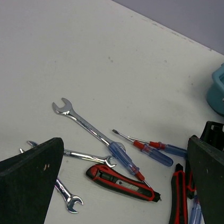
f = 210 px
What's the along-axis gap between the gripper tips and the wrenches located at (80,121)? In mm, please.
190 millimetres

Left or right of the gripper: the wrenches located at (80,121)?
left

